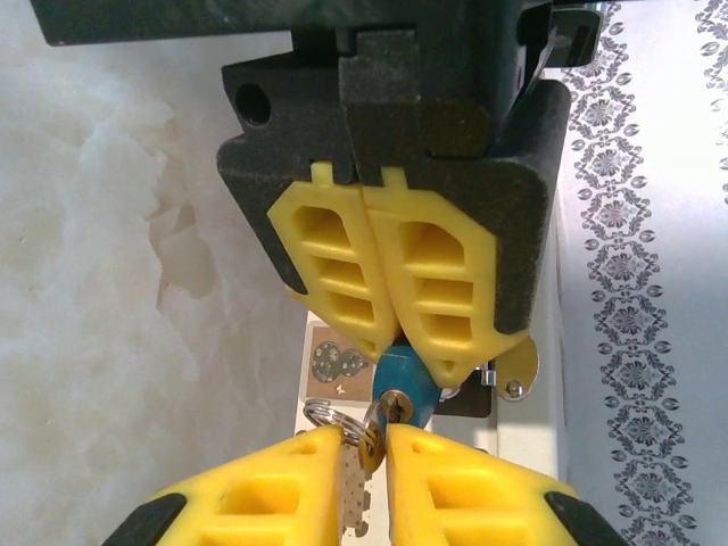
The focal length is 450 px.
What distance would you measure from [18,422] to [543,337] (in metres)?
0.159

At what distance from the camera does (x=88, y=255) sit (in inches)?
6.16

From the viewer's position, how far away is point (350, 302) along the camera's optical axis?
97 mm

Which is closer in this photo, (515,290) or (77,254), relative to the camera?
(515,290)

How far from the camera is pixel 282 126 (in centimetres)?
6.4

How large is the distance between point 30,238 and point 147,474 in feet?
0.301

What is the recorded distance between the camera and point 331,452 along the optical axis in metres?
0.077

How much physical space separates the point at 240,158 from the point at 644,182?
53.4cm

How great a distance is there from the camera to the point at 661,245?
474mm

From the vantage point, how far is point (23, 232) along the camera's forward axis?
143 millimetres

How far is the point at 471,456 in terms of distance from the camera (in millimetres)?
75

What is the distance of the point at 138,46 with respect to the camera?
0.589 ft

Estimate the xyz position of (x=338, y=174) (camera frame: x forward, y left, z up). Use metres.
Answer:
(0.064, 0.004, 0.015)

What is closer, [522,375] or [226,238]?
[522,375]

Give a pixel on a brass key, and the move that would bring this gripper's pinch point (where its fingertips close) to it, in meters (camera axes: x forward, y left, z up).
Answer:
(372, 438), offset (-0.004, -0.001, 0.003)

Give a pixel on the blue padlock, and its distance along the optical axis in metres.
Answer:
[400,381], 0.097 metres

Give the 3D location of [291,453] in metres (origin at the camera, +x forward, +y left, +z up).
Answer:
(0.077, 0.012, -0.030)

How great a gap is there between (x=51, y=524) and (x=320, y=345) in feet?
0.331

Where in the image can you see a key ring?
(328,415)

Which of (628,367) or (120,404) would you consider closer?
(120,404)
